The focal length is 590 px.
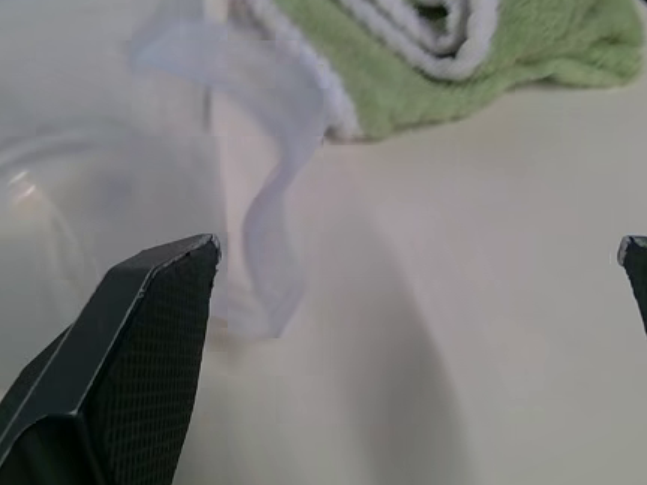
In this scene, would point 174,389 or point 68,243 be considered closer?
point 174,389

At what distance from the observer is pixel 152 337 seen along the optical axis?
0.07m

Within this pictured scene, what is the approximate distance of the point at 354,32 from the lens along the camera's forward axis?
0.697ft

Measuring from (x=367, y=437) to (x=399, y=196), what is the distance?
78mm

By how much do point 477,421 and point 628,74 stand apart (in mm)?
162

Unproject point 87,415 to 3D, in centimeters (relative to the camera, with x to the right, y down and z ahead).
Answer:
(-2.3, 1.7, 5.8)

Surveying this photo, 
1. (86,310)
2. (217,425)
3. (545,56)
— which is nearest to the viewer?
(86,310)

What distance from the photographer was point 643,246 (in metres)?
0.09

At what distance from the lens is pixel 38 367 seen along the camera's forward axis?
0.06m

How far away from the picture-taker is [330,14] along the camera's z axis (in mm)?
219

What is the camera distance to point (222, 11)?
24.1 centimetres

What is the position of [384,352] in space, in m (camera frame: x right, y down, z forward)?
(0.016, 0.028, 0.155)

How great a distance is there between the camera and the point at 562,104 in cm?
22.2

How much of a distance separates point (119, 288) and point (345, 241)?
10.8cm

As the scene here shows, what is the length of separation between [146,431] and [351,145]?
0.476ft

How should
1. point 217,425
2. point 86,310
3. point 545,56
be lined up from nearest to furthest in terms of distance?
point 86,310
point 217,425
point 545,56

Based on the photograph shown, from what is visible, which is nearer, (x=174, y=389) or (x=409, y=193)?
(x=174, y=389)

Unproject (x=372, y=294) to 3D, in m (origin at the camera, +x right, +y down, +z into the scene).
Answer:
(0.013, 0.014, 0.165)

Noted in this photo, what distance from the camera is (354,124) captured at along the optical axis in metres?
0.19

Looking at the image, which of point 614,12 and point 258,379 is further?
point 614,12

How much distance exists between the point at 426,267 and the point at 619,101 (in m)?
0.12

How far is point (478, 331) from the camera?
0.16m

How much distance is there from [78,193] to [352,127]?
3.50 inches
